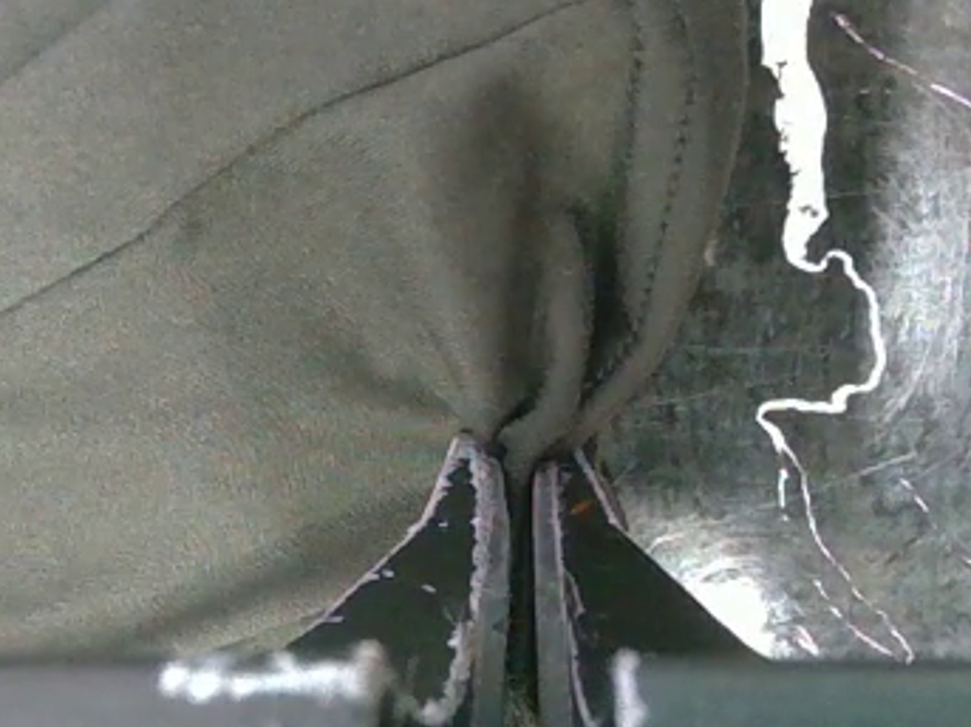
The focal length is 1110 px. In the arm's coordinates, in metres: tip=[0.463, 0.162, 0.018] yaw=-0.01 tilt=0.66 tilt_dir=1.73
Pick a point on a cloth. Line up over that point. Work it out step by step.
Cloth: at (69, 315)
Going straight down, the gripper lands at: (524, 464)
Error right in the image ≈ -0.061 m
Error up in the image ≈ 0.020 m
Image right, in the arm's axes = (cos(yaw), sin(yaw)) = (cos(-0.01), sin(-0.01)) = (1.000, -0.010)
Image up, in the arm's axes = (-sin(yaw), cos(yaw)) = (0.010, 1.000)
Move = error right · image right + error up · image up = -0.061 · (1.000, -0.010) + 0.020 · (0.010, 1.000) = (-0.061, 0.021) m
Goal = tip + move = (0.463, 0.162) + (-0.061, 0.021) = (0.402, 0.183) m
Length of the move = √((-0.061)² + 0.021²) = 0.065 m
Lined up to begin with (within 0.02 m)? 0.065 ≥ 0.02, so no
